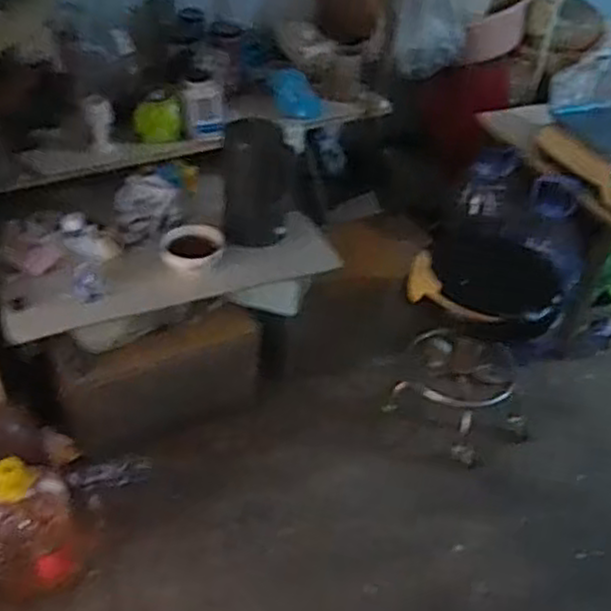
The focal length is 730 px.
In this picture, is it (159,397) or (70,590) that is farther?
(159,397)

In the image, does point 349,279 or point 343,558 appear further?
point 349,279

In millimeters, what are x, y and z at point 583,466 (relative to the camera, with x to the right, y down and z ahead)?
(634, 369, 1632)

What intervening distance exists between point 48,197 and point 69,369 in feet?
1.163

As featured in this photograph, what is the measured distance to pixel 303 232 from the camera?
5.103 feet

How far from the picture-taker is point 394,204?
2.115 meters

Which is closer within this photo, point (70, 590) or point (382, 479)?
point (70, 590)

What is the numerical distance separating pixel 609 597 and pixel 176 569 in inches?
33.07

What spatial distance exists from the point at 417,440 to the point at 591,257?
0.617 metres

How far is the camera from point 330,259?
158.0 centimetres

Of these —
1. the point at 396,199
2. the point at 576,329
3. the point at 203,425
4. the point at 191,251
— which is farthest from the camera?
the point at 396,199

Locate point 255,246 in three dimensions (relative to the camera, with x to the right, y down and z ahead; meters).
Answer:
(-0.105, -0.120, 1.537)

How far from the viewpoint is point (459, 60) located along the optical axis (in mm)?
2074

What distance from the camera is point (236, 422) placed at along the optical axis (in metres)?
1.644

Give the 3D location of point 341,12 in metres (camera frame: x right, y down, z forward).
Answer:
(0.100, -0.807, 2.103)

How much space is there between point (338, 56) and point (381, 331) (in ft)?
2.352

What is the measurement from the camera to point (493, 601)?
1368 millimetres

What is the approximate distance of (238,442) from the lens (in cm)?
159.8

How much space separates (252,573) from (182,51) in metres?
1.192

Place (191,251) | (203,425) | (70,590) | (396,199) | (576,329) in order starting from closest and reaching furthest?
(70,590)
(191,251)
(203,425)
(576,329)
(396,199)

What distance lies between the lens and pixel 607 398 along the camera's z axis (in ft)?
6.148

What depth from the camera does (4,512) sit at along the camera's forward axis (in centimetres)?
121.8

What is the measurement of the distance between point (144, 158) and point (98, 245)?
0.312 m
